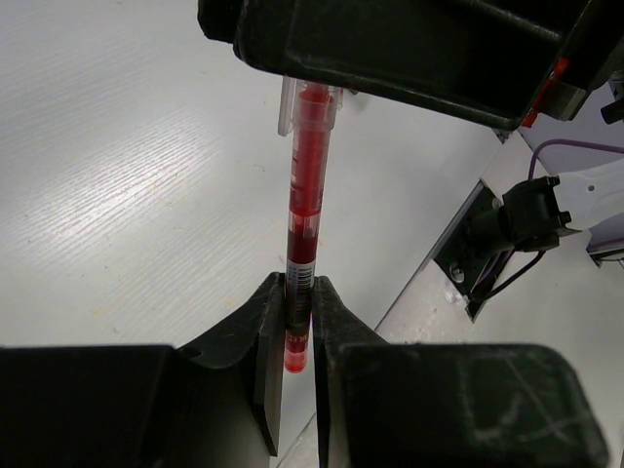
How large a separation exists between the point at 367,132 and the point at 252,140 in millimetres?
181

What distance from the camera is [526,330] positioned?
591mm

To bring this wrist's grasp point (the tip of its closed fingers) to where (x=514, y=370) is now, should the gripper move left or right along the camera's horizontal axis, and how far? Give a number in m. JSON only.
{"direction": "right", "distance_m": 0.023}

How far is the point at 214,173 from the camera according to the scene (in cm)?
39.9

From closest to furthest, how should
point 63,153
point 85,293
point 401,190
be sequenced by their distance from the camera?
point 85,293 < point 63,153 < point 401,190

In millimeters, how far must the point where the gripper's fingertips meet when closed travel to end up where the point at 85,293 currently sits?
243

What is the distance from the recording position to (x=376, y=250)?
484mm

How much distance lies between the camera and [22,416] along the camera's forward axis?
0.102 feet

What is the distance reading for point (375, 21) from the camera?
2.93 inches

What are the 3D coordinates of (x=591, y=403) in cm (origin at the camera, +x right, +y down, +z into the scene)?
(45.7, 27.1, 62.5)

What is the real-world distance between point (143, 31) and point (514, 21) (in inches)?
16.73

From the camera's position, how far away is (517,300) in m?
0.601

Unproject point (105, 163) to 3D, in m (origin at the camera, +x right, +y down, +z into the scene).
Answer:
(-0.191, -0.070, 0.346)

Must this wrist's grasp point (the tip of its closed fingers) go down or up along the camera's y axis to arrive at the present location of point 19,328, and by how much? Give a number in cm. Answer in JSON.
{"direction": "down", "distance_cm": 5.0}

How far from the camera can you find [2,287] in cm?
28.3

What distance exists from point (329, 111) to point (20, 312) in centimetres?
30.7

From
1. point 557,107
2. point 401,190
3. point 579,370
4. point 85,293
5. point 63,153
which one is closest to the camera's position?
point 557,107

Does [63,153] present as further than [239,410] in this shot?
Yes

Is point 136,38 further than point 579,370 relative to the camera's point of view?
No

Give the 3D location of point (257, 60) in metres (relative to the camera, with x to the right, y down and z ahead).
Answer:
(-0.010, -0.033, 0.070)

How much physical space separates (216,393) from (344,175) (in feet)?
1.494

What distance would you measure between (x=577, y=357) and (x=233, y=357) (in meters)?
0.756

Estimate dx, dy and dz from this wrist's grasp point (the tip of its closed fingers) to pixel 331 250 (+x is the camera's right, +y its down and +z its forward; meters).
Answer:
(0.026, -0.004, 0.300)

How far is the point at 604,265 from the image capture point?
76.9cm

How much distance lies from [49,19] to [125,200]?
0.189 metres

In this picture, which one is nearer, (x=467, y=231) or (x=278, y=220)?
(x=278, y=220)

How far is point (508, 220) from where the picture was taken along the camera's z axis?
495 mm
